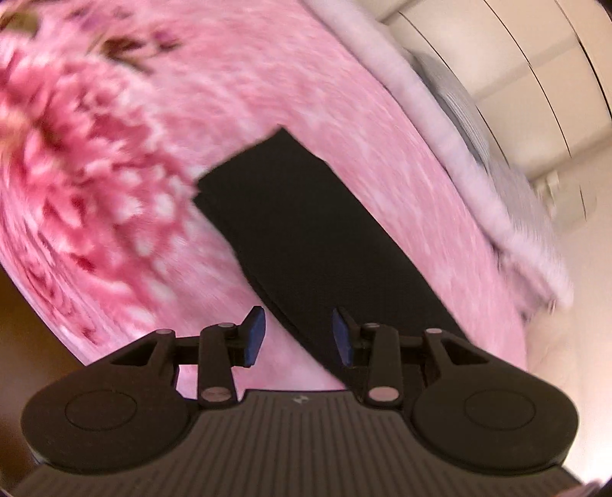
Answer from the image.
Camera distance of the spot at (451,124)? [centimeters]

Approximately 72.1 centimeters.

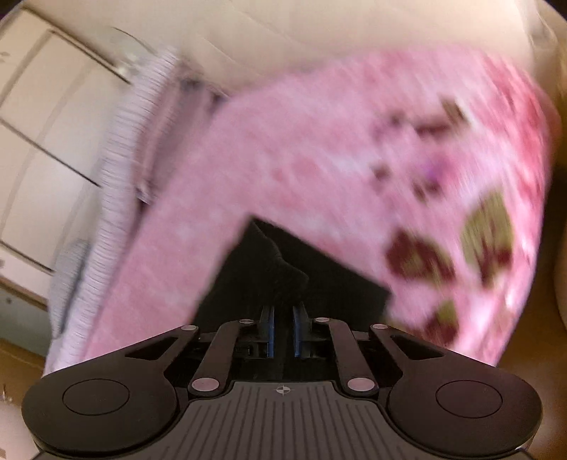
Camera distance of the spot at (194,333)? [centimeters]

Approximately 8.5 centimeters.

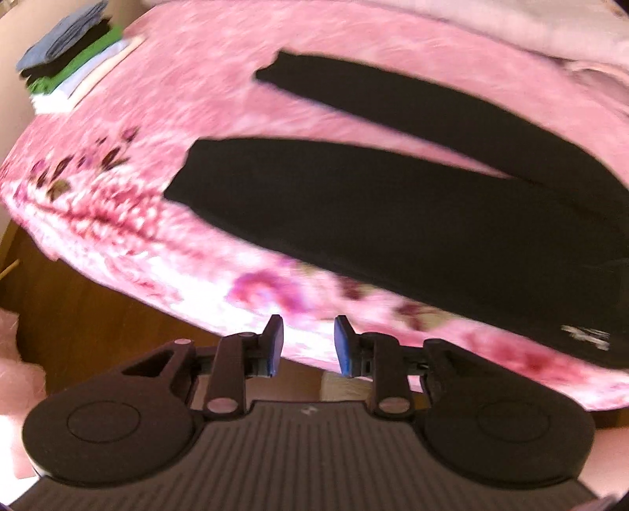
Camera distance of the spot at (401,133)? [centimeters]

Approximately 39.1 centimeters.

